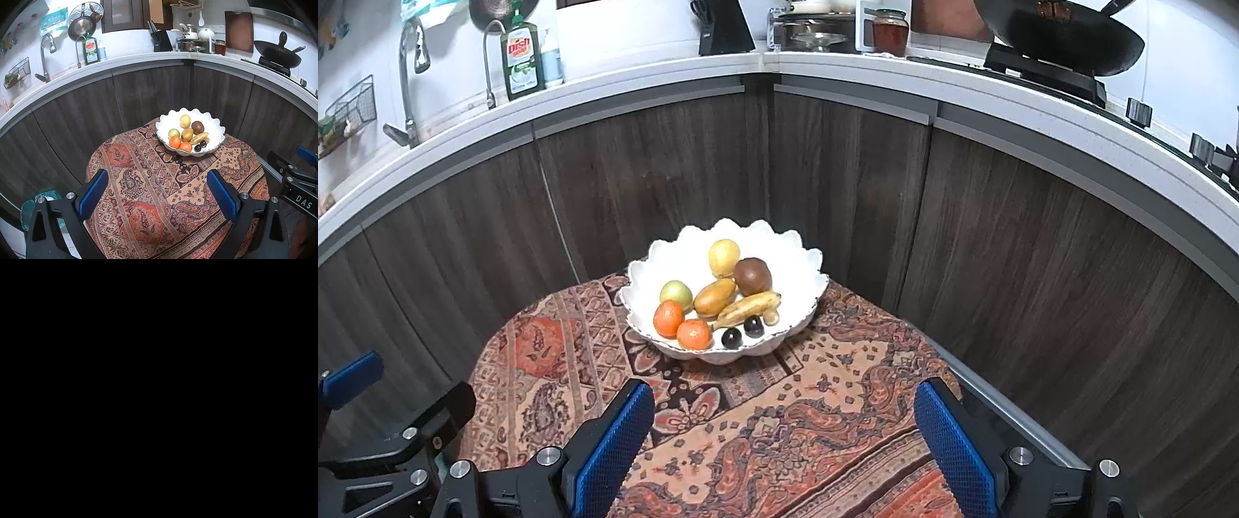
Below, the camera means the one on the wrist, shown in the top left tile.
(1) depth from camera for the white bowl seen at (215,127)
No need to be exact. Tell me briefly.
Solution: Maybe 494 mm.
(2) Check whether the distance from the camera to the point at (108,37) is below 1500 mm. Yes or no?
Solution: Yes
(3) How far from the camera would you say the cloth-covered desk seen at (159,199) is? No need to be exact. Tell me briefly.
Solution: Around 320 mm.
(4) Is distance camera to the point at (201,38) smaller than 400 mm? Yes or no?
Solution: No
(5) Tell me the distance from the viewpoint to the point at (158,181). No need to be exact. Tell me briefly.
Solution: Estimated at 369 mm.
(6) Depth of the point at (214,211) from the viewer? No need to be exact. Tell me briefly.
Solution: About 269 mm.
(7) How far off is the point at (259,144) from whoever took this picture? No need to be exact. Tell me briefly.
Solution: Around 426 mm.
